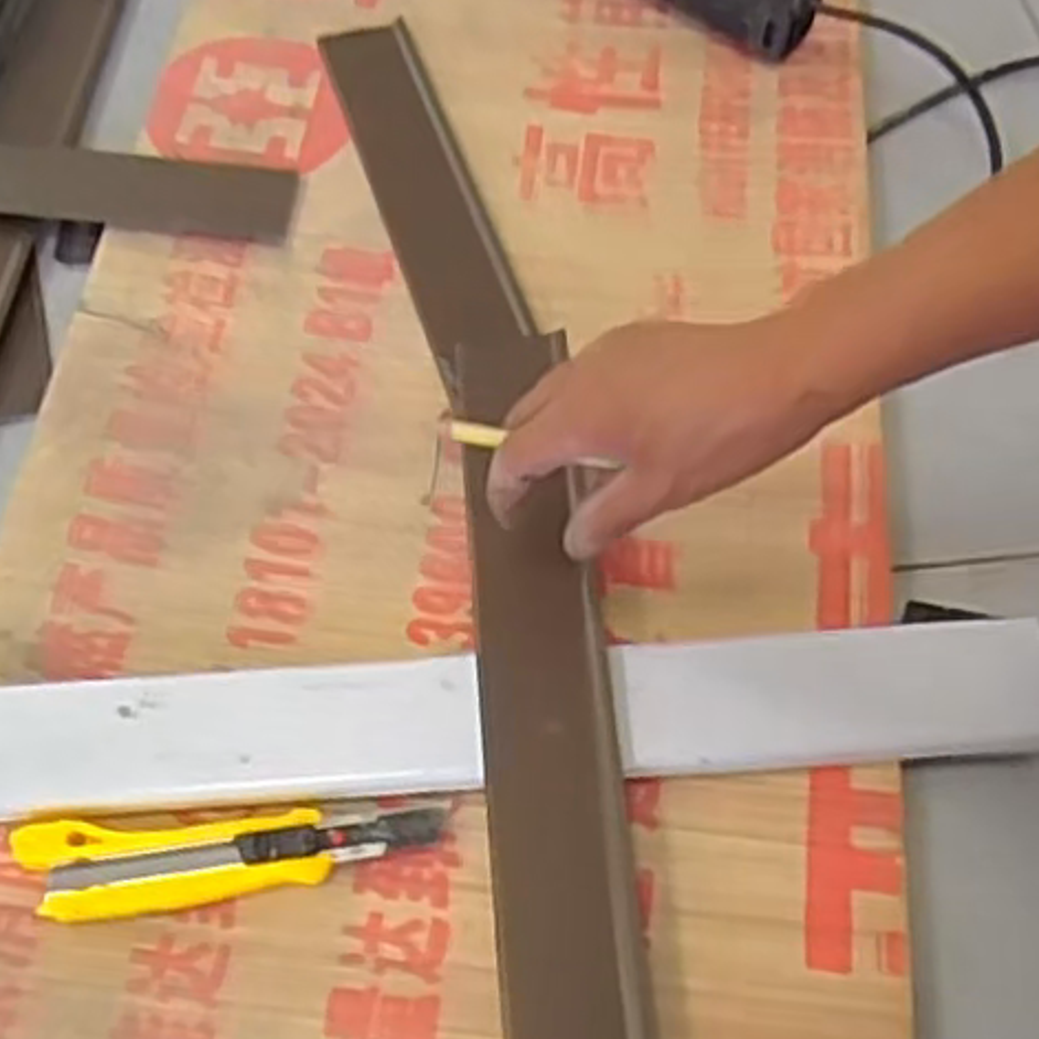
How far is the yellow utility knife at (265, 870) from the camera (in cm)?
54.2
